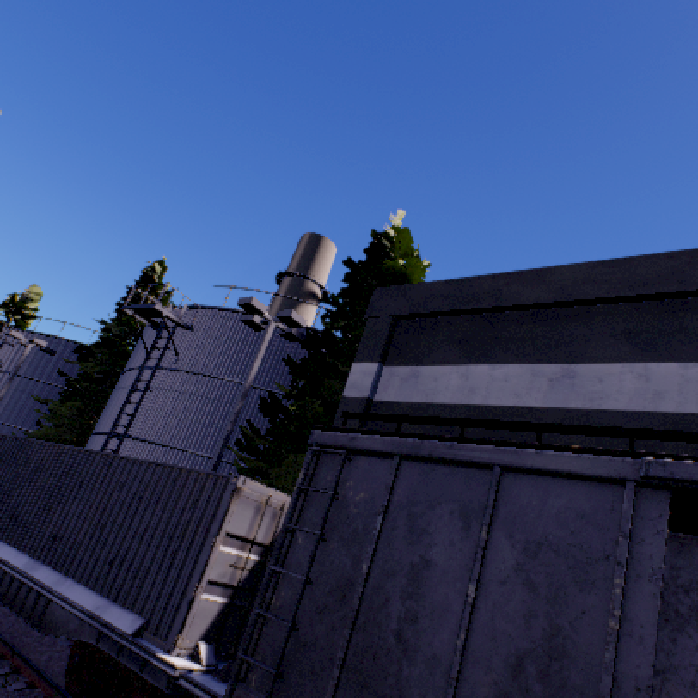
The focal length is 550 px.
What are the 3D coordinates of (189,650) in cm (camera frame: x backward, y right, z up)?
(-805, -228, -441)

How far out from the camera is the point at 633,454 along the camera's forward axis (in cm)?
482

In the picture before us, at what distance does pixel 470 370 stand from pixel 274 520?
6031 mm

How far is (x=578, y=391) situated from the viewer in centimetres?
1097

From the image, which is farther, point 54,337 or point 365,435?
point 54,337

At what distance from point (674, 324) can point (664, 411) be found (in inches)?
73.9

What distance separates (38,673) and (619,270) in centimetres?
1349

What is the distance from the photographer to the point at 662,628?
642 centimetres

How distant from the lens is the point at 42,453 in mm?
14113

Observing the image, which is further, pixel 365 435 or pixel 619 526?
pixel 365 435

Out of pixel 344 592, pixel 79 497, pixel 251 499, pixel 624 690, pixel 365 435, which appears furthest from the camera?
pixel 79 497

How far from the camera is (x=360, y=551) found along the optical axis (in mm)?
6274

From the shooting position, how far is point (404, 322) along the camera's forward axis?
15.2m

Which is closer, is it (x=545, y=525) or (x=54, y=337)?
(x=545, y=525)

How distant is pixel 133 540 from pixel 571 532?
309 inches

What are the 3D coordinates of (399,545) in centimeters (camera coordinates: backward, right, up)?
(-598, 58, -219)

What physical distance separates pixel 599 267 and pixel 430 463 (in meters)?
7.83

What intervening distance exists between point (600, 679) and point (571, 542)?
111 cm

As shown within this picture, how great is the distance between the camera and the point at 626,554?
4481 mm

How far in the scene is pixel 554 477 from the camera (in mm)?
5254

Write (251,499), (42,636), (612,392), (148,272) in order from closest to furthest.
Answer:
(251,499)
(612,392)
(42,636)
(148,272)

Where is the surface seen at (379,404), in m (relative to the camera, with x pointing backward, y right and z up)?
(-14.26, 0.83, -1.48)

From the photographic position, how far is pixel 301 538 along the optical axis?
6.91m
